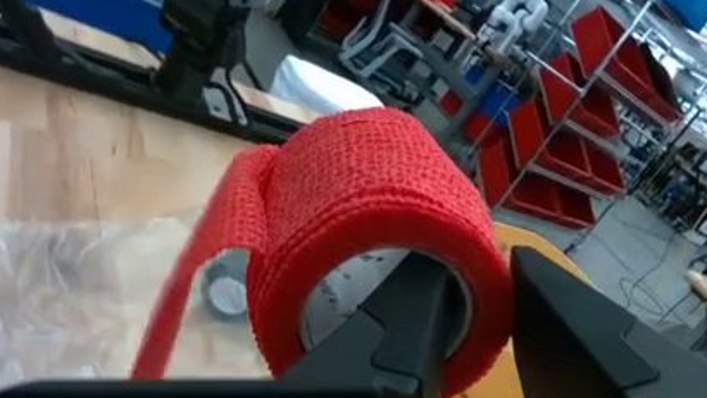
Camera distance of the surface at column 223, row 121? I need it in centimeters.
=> Roughly 70 cm.
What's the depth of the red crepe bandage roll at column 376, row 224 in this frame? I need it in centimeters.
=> That's 9 cm.
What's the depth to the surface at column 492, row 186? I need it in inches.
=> The surface at column 492, row 186 sits about 132 in away.
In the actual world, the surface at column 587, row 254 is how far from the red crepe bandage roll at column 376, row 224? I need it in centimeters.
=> About 447 cm apart.
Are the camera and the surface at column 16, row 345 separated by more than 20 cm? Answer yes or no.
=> yes
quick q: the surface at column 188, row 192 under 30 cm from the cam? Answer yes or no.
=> no
